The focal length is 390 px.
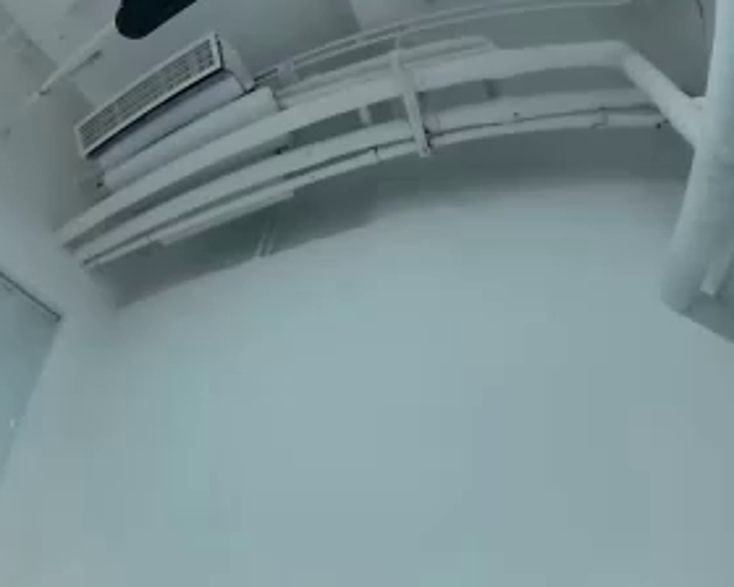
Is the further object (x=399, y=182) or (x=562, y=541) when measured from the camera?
(x=399, y=182)

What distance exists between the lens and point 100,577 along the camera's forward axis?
101.0 cm

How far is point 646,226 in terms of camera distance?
130.6 cm

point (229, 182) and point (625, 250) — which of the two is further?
point (229, 182)

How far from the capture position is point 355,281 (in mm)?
1543

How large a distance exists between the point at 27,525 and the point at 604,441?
89.22 inches

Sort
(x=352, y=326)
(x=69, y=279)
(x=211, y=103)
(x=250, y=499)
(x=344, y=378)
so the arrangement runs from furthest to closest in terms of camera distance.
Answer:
(x=69, y=279), (x=211, y=103), (x=352, y=326), (x=344, y=378), (x=250, y=499)

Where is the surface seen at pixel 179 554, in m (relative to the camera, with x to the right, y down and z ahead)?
(-0.613, 0.814, 1.000)

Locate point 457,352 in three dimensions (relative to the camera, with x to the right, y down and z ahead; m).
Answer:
(0.278, 0.172, 1.196)

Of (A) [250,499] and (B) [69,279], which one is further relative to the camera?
(B) [69,279]

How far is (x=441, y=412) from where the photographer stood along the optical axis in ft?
3.536

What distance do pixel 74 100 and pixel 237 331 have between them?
1.839m

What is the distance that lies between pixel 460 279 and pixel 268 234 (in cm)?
101.7

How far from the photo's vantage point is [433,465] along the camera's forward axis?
3.219ft

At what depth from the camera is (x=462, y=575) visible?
76.9 cm

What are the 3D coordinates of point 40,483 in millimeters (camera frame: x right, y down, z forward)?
(-1533, 789, 1344)

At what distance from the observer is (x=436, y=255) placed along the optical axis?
1.498 metres

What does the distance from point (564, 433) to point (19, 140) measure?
8.830 ft

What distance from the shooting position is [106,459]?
137.7cm

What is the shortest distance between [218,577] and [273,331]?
0.911 metres

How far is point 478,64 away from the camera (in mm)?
1338

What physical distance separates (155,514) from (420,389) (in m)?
1.031

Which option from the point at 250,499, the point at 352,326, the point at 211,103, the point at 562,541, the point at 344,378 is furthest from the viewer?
the point at 211,103
